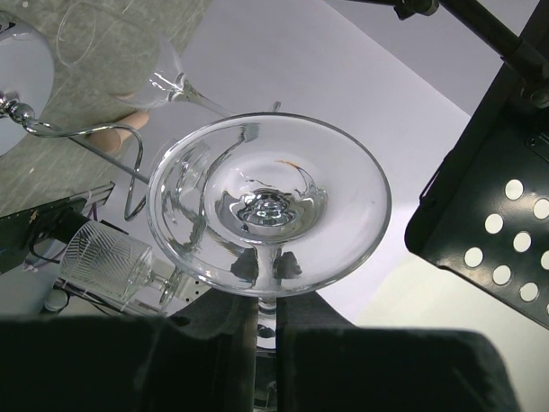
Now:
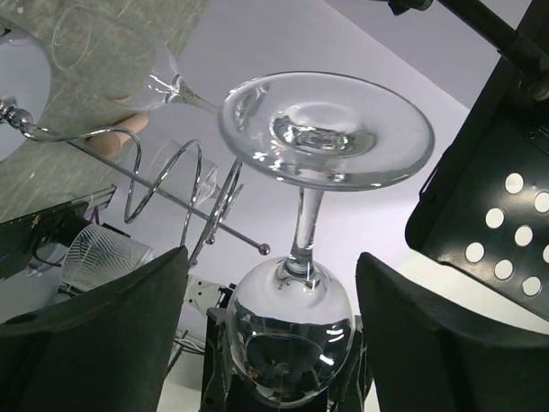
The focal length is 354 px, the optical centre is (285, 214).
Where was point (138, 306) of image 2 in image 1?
on the gripper
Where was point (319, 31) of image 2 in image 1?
[322, 33]
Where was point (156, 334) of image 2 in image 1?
on the gripper
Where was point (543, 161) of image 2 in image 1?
[543, 168]
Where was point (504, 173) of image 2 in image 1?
[504, 179]
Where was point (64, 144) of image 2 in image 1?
[65, 139]
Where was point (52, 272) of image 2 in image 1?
[48, 268]
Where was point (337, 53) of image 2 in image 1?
[339, 55]
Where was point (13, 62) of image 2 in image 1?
[16, 56]
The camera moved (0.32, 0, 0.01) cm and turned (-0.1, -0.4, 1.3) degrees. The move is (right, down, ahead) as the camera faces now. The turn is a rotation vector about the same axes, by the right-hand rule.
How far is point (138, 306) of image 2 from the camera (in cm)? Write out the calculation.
In image 1: it moves with the camera, so can't triangulate
Depth by eye ≈ 10.0 cm
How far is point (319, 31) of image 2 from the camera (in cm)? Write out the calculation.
In image 1: (322, 33)
Lens distortion: small
Corrected for the turn = (322, 33) rotated by (0.1, 0.4, -1.3) degrees = (320, 31)
Parallax in x = 320 − 319 = 1 px, too small to triangulate
Depth by eye ≈ 95.0 cm
